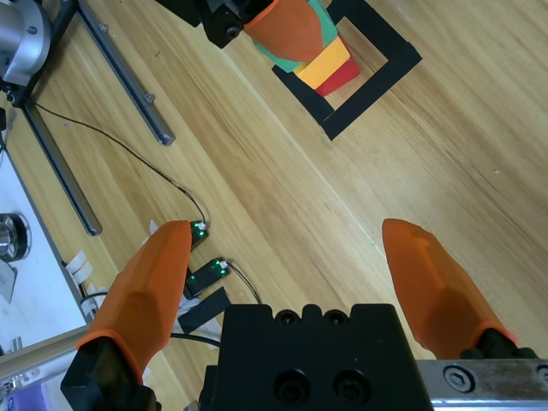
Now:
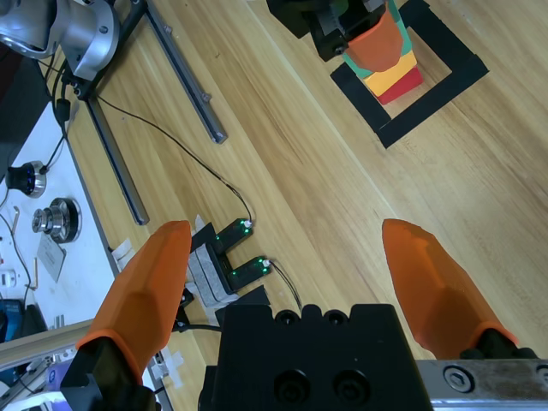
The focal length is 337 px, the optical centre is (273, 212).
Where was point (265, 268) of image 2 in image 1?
[222, 270]
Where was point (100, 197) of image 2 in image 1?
[48, 209]
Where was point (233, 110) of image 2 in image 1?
[178, 109]
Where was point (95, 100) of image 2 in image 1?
[32, 107]
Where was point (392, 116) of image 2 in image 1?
[335, 108]
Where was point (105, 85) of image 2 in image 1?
[42, 90]
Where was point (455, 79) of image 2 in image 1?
[391, 67]
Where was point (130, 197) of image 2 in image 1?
[79, 207]
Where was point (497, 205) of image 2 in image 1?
[439, 189]
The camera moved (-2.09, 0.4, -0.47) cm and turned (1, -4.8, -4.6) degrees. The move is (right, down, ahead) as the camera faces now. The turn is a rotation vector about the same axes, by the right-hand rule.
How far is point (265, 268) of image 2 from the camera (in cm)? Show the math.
Same point in image 1: (222, 270)
Lens distortion: small
Without the rotation = (222, 270) rotated by (-1, 4.8, 4.6) degrees = (246, 272)
Parallax in x = 246 − 265 = -19 px
Pixels from centre = 246 − 273 = -27 px
Depth = (focal length × move right − pixels from centre × move ahead) / parallax = (337 × (-2.09) − (-27) × (-0.47)) / (-19) = (-704.33 − 12.69) / (-19) = -717.02 / (-19) = 37.7 cm
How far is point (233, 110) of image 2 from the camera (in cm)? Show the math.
Same point in image 1: (178, 109)
Lens distortion: small
Without the rotation = (178, 109) rotated by (-1, 4.8, 4.6) degrees = (216, 111)
Parallax in x = 216 − 233 = -17 px
Pixels from centre = 216 − 273 = -57 px
Depth = (focal length × move right − pixels from centre × move ahead) / parallax = (337 × (-2.09) − (-57) × (-0.47)) / (-17) = (-704.33 − 26.79) / (-17) = -731.12 / (-17) = 43.0 cm
